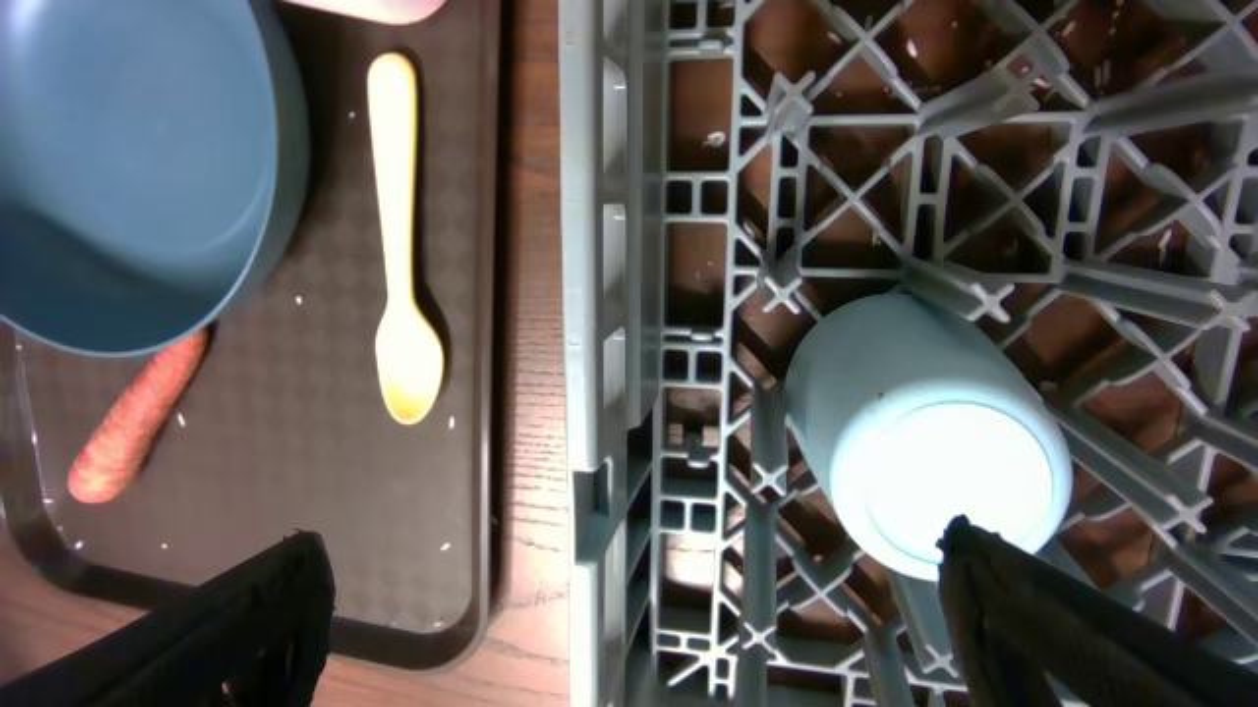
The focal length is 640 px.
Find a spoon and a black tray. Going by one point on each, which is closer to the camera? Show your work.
Spoon: at (407, 352), depth ≈ 29.2 cm
Black tray: at (285, 454), depth ≈ 32.7 cm
Compare the depths: 29.2 < 32.7
Closer: spoon
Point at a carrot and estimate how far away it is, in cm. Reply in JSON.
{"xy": [111, 458], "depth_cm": 32.5}
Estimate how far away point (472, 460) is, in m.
0.304
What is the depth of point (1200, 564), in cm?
22.9
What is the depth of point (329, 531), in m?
0.332
